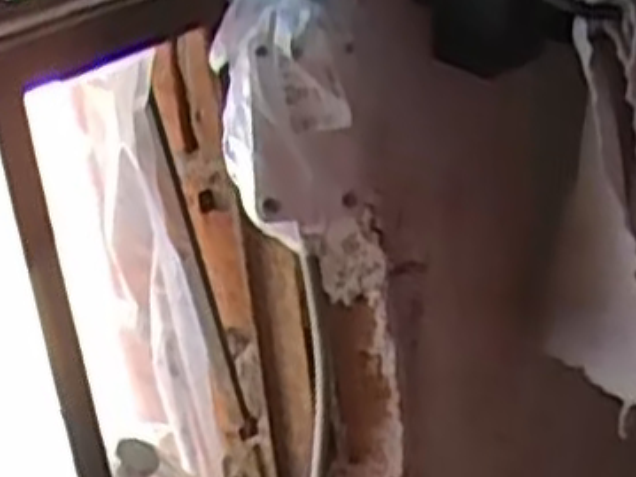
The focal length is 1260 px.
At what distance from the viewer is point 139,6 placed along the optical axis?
0.588 m

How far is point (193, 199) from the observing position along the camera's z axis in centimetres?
77.5

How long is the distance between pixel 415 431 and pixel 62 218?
11.45 inches

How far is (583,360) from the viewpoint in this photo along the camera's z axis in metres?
0.736

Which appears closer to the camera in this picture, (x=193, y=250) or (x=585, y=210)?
(x=585, y=210)

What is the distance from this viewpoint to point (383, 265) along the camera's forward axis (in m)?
0.700

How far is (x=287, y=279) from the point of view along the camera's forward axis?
701 millimetres

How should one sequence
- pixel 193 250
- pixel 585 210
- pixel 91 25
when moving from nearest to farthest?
pixel 91 25 < pixel 585 210 < pixel 193 250

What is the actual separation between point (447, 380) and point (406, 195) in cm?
13.7

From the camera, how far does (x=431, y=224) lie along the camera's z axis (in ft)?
2.310

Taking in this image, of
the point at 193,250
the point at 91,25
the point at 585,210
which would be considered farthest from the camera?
the point at 193,250

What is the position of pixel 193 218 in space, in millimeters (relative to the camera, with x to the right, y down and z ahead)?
(-77, -12, 775)

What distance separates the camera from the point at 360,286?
706 millimetres

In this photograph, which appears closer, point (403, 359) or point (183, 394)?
point (403, 359)

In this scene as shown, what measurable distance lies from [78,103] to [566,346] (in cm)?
33.5

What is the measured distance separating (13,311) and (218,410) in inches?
6.08

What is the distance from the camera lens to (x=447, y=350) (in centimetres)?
75.7

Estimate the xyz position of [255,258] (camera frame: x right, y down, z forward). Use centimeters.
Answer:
(-3.5, 1.1, 70.4)

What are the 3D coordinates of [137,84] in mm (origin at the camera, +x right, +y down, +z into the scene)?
(-99, -84, 688)

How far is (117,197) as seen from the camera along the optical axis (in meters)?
0.802

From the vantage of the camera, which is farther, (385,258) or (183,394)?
(183,394)

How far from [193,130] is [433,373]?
209mm

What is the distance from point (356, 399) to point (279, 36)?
248 mm
